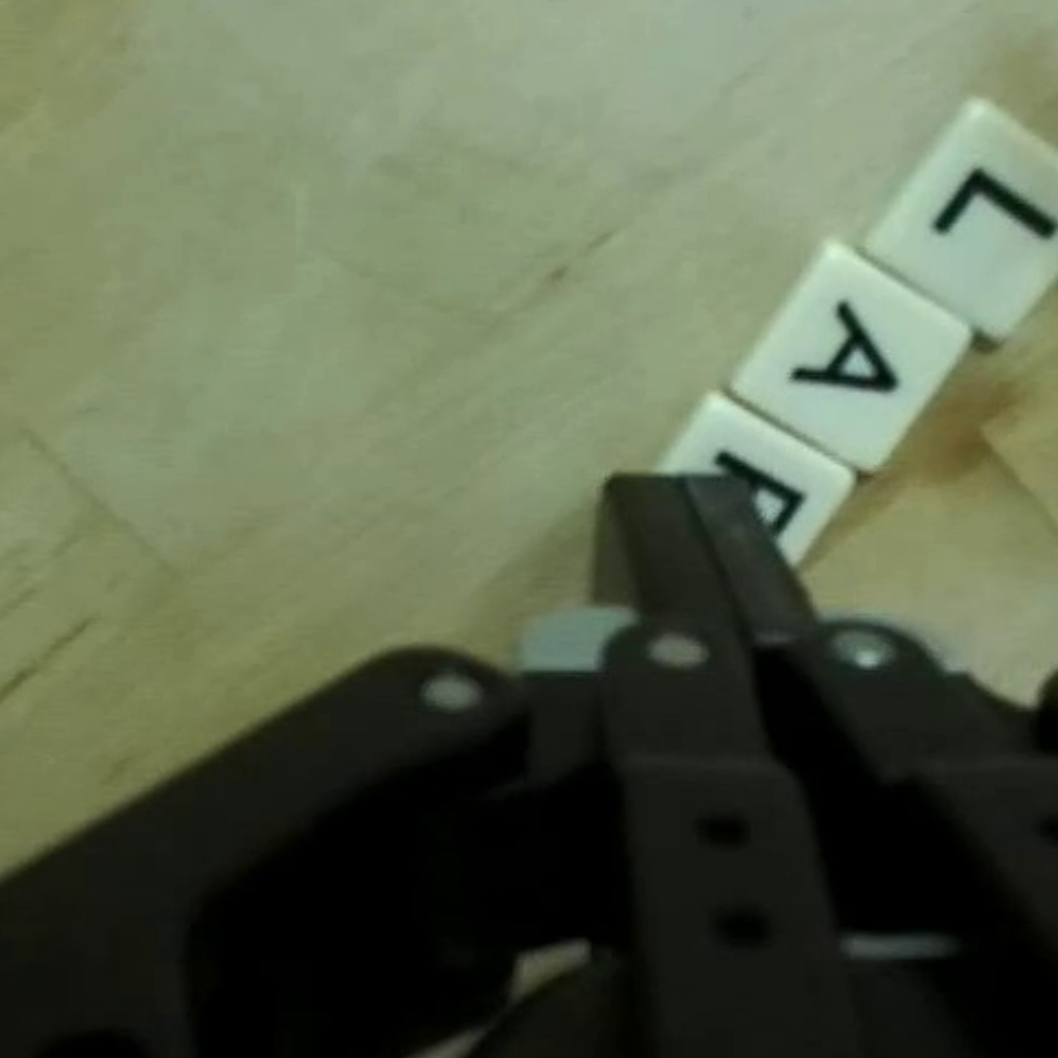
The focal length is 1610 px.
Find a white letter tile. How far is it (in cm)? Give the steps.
Location: (811, 480)
Edges: (686, 424), (828, 522)
Span in pixels = sqrt((828 - 686)^2 + (522 - 424)^2) = 173 px
True span: about 1.9 cm
Depth = focal length * true span / span in pixels = 1610 * 1.9 / 173 = 17.7 cm
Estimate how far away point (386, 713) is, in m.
0.117
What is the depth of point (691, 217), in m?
0.165
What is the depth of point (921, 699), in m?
0.121
